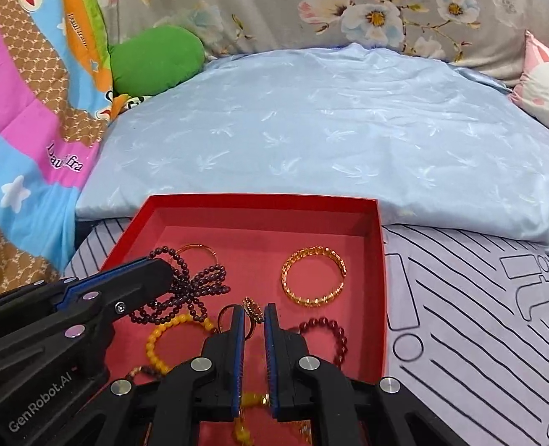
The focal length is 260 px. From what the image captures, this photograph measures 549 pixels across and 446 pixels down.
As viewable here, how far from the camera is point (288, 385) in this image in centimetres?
6.9

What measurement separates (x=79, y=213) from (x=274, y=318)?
0.374 m

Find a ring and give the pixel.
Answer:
[250,310]

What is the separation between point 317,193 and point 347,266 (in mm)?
78

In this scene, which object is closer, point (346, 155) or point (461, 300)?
point (461, 300)

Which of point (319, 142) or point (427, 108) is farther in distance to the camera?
point (427, 108)

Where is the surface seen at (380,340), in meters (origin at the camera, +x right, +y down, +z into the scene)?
(0.066, 0.069, 0.137)

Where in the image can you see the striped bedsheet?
(485, 345)

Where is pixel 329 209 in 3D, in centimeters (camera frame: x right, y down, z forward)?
(5.0, -1.3, 23.6)

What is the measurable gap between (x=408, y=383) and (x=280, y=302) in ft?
0.415

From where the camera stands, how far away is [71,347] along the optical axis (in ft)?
0.158

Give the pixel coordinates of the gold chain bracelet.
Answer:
(313, 279)

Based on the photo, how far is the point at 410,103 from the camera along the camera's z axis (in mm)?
415

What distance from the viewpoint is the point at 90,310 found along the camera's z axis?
69 millimetres

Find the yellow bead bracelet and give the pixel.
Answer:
(170, 337)

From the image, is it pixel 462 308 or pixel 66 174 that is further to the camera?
pixel 66 174

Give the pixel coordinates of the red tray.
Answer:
(376, 261)

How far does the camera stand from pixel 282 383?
0.229ft

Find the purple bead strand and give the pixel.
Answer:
(187, 291)

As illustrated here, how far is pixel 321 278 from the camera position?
0.728 ft

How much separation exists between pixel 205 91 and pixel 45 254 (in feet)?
1.694

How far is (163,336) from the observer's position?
0.653ft

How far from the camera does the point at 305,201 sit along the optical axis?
0.236m
